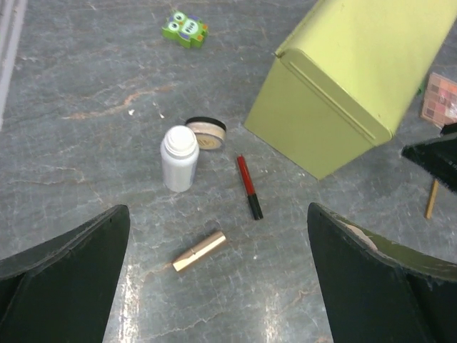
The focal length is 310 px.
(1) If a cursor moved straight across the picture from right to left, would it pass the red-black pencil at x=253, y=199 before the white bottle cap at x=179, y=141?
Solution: yes
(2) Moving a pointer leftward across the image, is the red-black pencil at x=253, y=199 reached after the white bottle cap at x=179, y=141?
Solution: no
